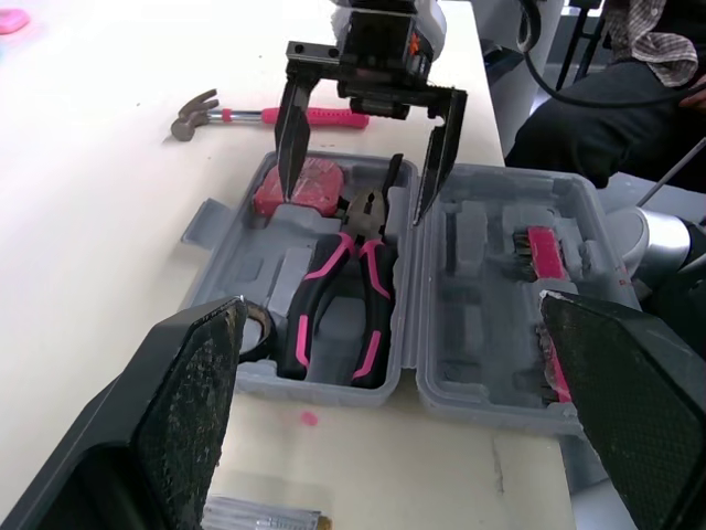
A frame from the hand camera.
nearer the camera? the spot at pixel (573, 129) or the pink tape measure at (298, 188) the pink tape measure at (298, 188)
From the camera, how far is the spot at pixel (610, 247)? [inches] 10.7 in
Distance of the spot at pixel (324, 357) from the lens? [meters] 0.226 m
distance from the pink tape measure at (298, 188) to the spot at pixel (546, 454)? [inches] 8.6 in
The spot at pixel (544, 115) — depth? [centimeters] 82.4 cm
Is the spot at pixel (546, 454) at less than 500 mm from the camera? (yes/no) yes
